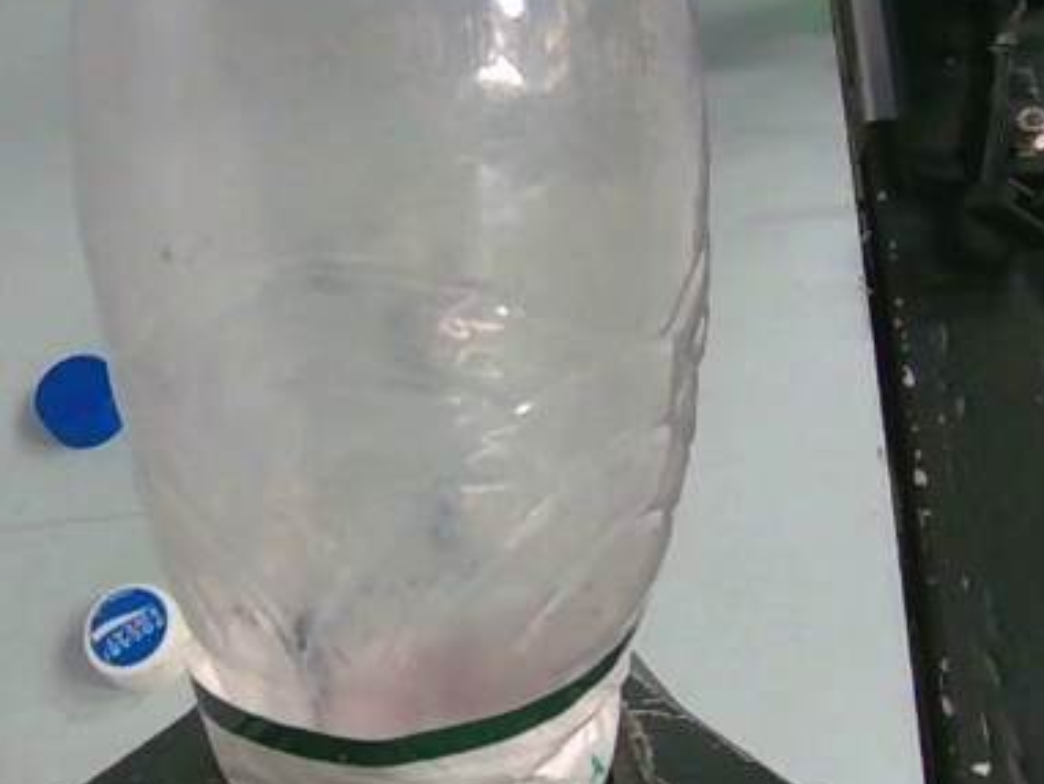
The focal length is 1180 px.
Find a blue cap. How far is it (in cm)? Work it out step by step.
Pixel: (78, 398)
Edges: (64, 360), (86, 448)
Apparent span = √((86 − 64)² + (448 − 360)²) = 91 px
Physical span ≈ 3.1 cm
Depth = focal length × physical span / apparent span = 1180 × 3.1 / 91 = 40.2 cm
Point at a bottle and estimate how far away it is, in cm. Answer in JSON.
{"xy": [393, 302], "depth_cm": 7.7}
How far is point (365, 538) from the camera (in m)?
0.079
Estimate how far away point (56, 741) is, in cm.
35.0
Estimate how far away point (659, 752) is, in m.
0.097
